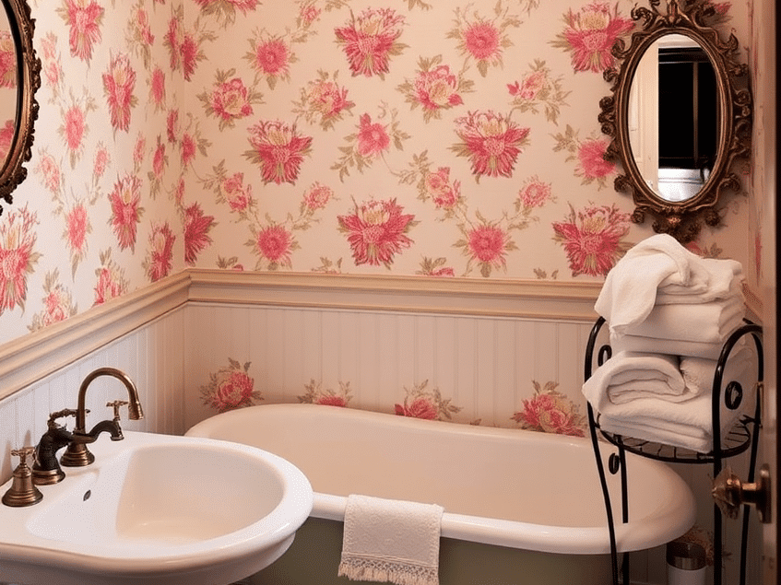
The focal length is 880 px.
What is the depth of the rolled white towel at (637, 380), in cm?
208.8
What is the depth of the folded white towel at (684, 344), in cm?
207.8
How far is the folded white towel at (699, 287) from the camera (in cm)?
207.6
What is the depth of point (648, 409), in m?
2.04
